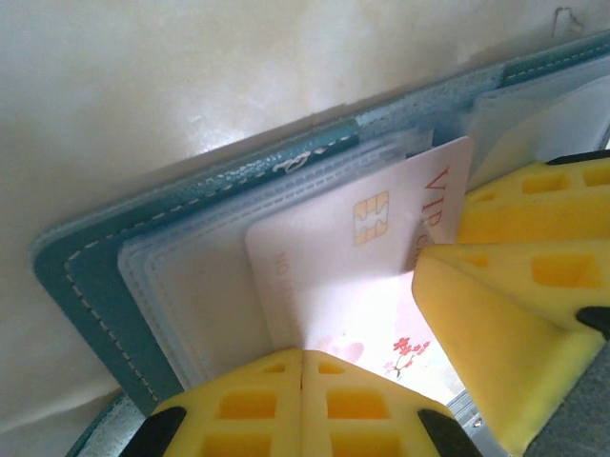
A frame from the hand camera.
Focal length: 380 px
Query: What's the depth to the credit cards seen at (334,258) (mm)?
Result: Roughly 81mm.
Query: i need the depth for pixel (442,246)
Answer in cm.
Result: About 8.7cm from the camera.
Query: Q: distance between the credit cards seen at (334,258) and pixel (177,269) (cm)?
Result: 3.3cm or so.
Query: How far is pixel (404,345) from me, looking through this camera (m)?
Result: Depth: 0.122m.
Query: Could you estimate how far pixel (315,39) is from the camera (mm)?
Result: Roughly 61mm.
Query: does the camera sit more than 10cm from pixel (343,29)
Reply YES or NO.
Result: NO
